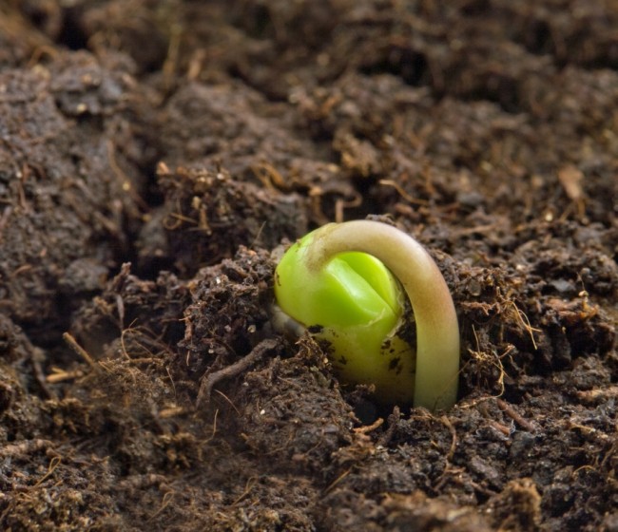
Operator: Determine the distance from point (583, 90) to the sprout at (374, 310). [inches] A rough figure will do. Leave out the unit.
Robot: 3
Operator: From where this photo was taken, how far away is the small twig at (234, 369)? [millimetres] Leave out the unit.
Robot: 134
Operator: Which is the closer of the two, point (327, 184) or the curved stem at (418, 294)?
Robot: curved stem at (418, 294)
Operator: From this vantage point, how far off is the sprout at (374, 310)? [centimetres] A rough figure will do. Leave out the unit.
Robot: 13
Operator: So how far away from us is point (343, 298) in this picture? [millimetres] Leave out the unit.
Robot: 132
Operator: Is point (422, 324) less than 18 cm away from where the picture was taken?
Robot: Yes.
